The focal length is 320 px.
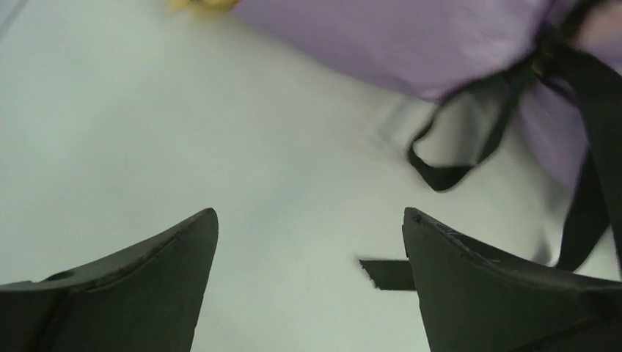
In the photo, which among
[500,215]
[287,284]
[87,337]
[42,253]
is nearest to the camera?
[87,337]

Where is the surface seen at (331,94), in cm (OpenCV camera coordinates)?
(1.7, -7.6, 28.7)

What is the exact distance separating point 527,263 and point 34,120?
0.474m

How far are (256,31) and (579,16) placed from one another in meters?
0.256

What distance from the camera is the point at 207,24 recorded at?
1.048ft

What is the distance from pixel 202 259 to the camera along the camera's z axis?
5.01 inches

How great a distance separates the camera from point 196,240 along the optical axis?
0.398 feet

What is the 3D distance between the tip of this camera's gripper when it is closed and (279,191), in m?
0.144

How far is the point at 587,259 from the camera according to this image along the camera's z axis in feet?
0.775

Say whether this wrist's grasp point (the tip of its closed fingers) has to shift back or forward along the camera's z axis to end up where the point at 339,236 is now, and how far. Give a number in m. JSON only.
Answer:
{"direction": "forward", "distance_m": 0.126}

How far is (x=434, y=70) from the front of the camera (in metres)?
0.215

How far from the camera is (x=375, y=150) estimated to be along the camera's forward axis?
0.903 ft

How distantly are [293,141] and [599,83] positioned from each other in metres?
0.220

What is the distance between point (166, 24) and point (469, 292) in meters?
0.368

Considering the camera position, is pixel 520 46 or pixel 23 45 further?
pixel 23 45

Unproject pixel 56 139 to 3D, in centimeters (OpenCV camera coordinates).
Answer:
(-28.5, -4.2, 34.8)

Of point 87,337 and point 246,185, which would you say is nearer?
point 87,337

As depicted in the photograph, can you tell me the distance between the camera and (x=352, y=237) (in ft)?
0.897

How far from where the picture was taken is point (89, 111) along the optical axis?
34.2cm

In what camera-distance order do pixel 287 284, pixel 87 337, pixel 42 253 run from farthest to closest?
pixel 42 253 → pixel 287 284 → pixel 87 337

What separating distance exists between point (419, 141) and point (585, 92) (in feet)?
0.362

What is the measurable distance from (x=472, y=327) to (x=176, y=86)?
12.88 inches

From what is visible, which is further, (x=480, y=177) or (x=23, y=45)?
(x=23, y=45)

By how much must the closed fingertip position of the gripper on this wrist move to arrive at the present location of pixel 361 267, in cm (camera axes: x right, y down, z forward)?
(4.4, 5.9, 12.0)

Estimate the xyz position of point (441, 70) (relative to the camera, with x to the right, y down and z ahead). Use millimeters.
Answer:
(88, -72, 213)

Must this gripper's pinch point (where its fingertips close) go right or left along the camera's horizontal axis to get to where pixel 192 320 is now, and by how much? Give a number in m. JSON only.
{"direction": "left", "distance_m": 0.044}

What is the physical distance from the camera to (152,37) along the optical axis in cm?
33.2
